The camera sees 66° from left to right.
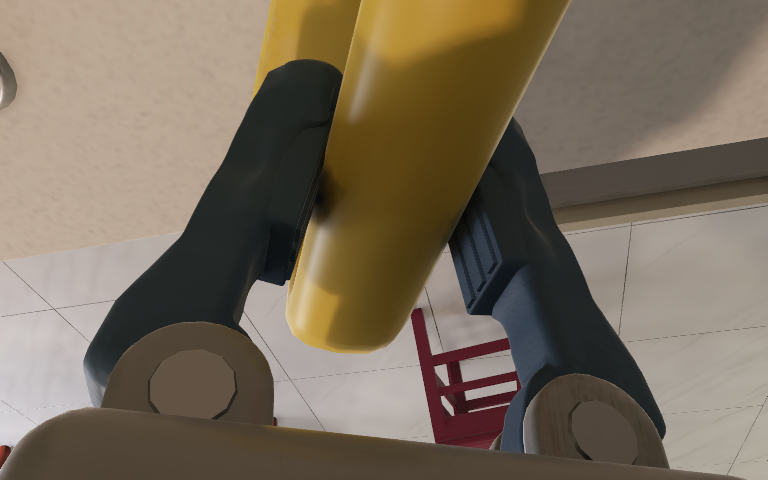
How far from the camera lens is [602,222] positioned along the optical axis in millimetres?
772

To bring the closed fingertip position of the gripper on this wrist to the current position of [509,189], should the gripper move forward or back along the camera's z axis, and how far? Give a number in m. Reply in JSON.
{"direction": "back", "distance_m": 0.017}

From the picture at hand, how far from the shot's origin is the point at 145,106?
0.844 feet

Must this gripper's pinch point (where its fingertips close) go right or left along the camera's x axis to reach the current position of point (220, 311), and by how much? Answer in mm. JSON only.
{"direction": "left", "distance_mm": 22}

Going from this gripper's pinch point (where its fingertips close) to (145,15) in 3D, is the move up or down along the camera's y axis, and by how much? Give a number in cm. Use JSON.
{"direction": "up", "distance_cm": 6.4}

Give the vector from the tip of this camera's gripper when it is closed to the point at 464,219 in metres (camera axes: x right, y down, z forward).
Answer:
(0.014, 0.019, -0.015)

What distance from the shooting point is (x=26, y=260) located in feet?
5.69

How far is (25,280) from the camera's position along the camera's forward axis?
5.917 ft

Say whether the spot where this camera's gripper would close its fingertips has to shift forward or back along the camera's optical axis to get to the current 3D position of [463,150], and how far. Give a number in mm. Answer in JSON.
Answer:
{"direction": "back", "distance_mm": 33}

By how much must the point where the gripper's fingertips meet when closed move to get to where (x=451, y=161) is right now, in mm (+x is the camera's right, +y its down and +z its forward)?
(9, 11, -32)

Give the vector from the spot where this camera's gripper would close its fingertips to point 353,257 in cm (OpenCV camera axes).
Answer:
(-0.6, 2.6, -1.5)

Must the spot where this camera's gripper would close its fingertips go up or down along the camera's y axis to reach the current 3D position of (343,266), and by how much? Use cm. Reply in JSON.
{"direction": "down", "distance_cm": 2.8}

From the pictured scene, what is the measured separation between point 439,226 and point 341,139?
0.02m

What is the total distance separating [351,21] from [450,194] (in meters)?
0.05

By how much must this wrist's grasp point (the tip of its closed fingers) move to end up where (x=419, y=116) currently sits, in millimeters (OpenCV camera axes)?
(4, 6, -38)

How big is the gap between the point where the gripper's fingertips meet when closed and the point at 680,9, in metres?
0.17

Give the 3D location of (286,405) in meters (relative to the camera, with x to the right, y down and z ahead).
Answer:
(-0.398, 0.675, 2.394)

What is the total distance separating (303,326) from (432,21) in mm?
74

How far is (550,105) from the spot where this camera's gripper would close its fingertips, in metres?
0.16

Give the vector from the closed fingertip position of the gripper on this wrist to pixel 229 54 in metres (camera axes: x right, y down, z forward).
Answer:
(-0.064, -0.052, 0.118)
